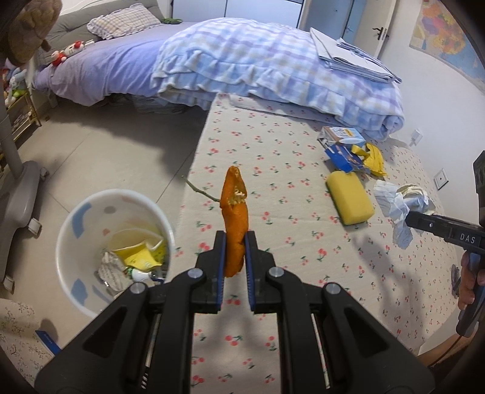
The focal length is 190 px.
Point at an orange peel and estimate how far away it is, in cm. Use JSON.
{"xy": [234, 218], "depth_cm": 12.0}
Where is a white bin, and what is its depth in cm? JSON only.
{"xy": [88, 212], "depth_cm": 21.8}
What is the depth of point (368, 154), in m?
0.336
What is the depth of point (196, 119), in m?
0.851
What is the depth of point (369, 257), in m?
0.219
